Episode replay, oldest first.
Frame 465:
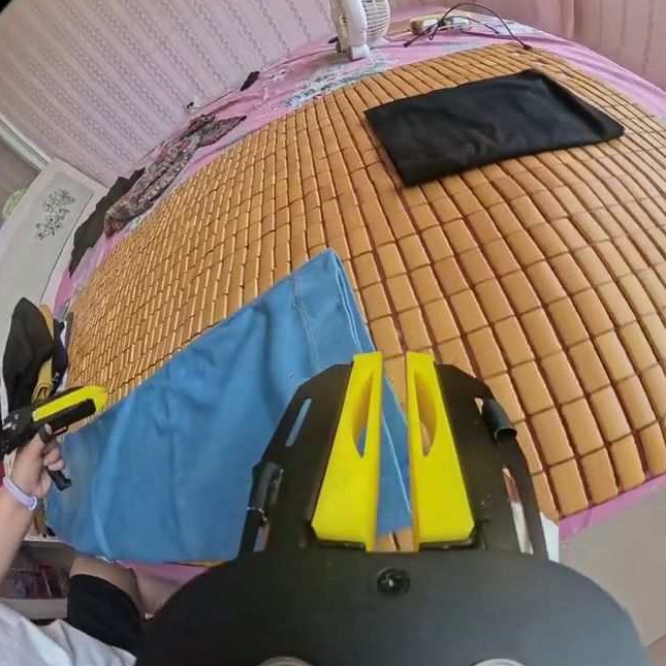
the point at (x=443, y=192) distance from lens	27.2 cm.
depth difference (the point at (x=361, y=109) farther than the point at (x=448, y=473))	37.6 cm.
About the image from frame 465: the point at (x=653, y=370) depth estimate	12.1 cm.
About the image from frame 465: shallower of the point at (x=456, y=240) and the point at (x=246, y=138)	The point at (x=456, y=240).
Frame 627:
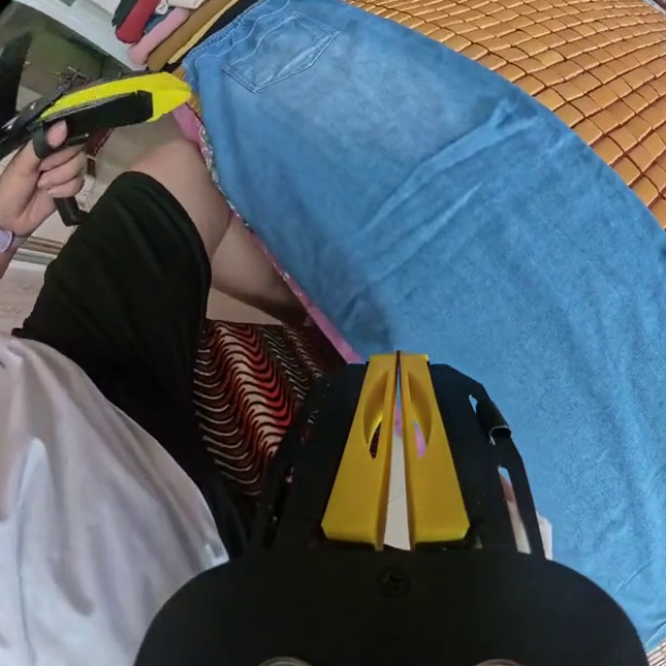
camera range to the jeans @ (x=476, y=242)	17.2 cm.
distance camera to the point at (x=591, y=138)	14.6 cm.
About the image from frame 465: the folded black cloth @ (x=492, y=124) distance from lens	27.5 cm.
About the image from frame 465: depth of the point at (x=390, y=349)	23.2 cm.
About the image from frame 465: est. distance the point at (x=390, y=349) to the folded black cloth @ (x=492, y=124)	31.8 cm.
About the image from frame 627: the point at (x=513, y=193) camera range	16.3 cm.
